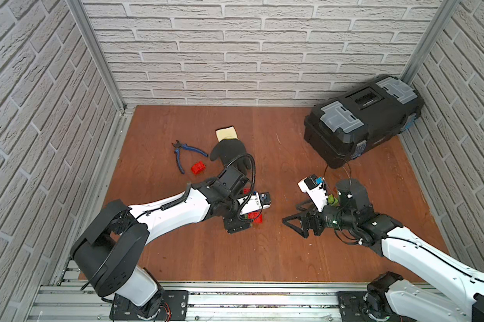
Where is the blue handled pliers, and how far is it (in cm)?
(178, 146), 107.5 cm
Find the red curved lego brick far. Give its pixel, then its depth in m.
(199, 167), 1.018 m
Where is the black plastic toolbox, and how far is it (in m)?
(342, 128), 0.927 m
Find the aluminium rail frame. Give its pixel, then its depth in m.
(220, 316), 0.745 m
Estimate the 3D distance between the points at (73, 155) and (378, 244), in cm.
92.1
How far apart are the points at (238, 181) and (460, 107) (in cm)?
73.5
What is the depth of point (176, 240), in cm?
87.1
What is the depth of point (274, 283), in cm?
82.3
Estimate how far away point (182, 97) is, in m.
1.24
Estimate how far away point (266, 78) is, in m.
1.16
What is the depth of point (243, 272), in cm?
81.5
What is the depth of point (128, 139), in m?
1.12
